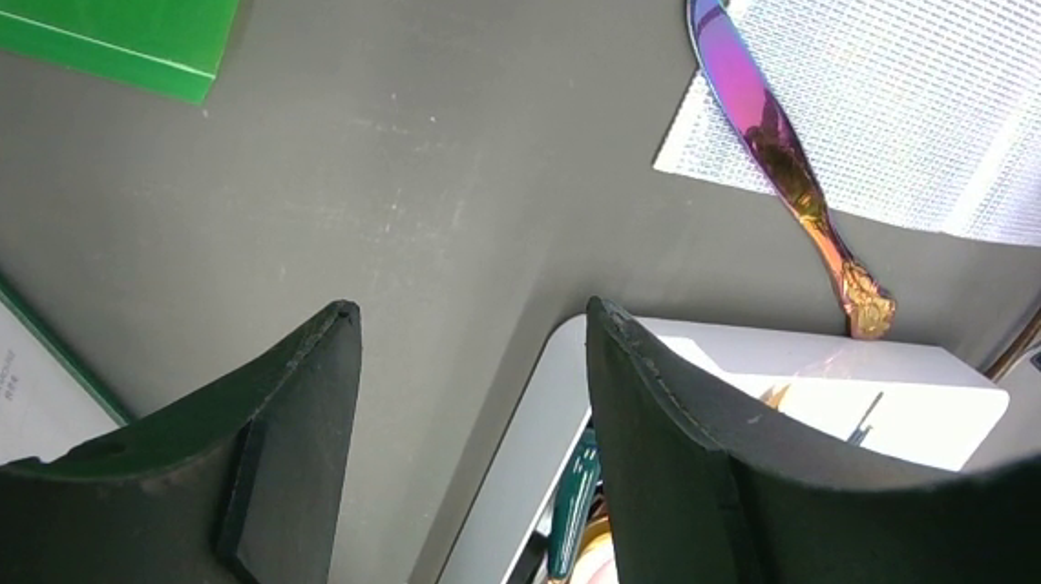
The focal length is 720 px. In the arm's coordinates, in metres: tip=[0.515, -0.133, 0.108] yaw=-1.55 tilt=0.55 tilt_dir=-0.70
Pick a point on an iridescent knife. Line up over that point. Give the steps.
Iridescent knife: at (738, 84)
Spot straight below the gripper: (370, 172)
Gap right in the picture ≈ 0.130 m
Gap up in the picture ≈ 0.015 m
Picture right, in the arm's axes = (cos(yaw), sin(yaw)) = (cos(-1.55), sin(-1.55)) = (0.021, -1.000)
Picture up, in the arm's axes = (-sin(yaw), cos(yaw)) = (1.000, 0.021)
Move = gap right × picture right + gap up × picture up = 0.130 × (0.021, -1.000) + 0.015 × (1.000, 0.021) = (0.018, -0.130) m
Goal = tip + move = (0.515, -0.133) + (0.018, -0.130) = (0.533, -0.263) m
Distance to move = √(0.018² + (-0.130)²) = 0.131 m
Lined up to begin with (within 0.02 m)? 0.131 ≥ 0.02, so no
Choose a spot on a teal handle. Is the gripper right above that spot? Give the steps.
Teal handle: at (579, 479)
Spot straight below the gripper: (370, 172)
Gap right in the picture ≈ 0.070 m
Gap up in the picture ≈ -0.133 m
Picture right, in the arm's axes = (cos(yaw), sin(yaw)) = (cos(-1.55), sin(-1.55)) = (0.021, -1.000)
Picture up, in the arm's axes = (-sin(yaw), cos(yaw)) = (1.000, 0.021)
Move = gap right × picture right + gap up × picture up = 0.070 × (0.021, -1.000) + (-0.133) × (1.000, 0.021) = (-0.132, -0.073) m
Goal = tip + move = (0.515, -0.133) + (-0.132, -0.073) = (0.383, -0.206) m
Distance to move = √((-0.132)² + (-0.073)²) = 0.151 m
Lined up (within 0.02 m)? 0.151 ≥ 0.02, so no
